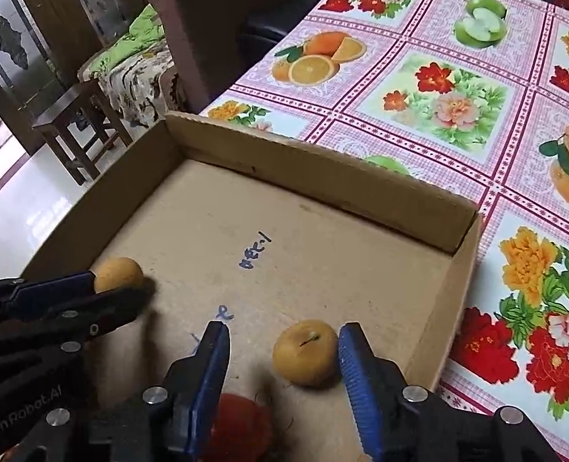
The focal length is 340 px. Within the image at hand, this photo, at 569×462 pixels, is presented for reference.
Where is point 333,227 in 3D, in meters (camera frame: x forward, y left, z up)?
(0.177, -0.026, 0.002)

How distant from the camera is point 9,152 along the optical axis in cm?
249.0

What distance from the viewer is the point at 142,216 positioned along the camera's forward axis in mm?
211

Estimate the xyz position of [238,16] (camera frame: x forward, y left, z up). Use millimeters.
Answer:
(1075, 170, 807)

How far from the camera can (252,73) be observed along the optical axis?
29.5 centimetres

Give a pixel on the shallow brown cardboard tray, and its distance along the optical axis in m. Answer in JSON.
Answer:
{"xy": [459, 218], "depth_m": 0.136}

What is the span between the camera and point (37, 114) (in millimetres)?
2159

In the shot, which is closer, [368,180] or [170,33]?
[368,180]

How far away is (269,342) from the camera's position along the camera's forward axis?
14.7 cm

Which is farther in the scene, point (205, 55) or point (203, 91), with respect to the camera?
point (203, 91)

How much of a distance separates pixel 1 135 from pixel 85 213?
414.6 centimetres

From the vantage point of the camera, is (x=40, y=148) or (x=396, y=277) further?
(x=40, y=148)

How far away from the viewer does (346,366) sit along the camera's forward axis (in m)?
0.103

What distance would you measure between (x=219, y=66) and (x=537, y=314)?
1292 millimetres

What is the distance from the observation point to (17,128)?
80.98 inches

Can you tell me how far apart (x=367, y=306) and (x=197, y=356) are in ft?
0.281

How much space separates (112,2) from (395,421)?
3.356 m

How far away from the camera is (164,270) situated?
18.2cm
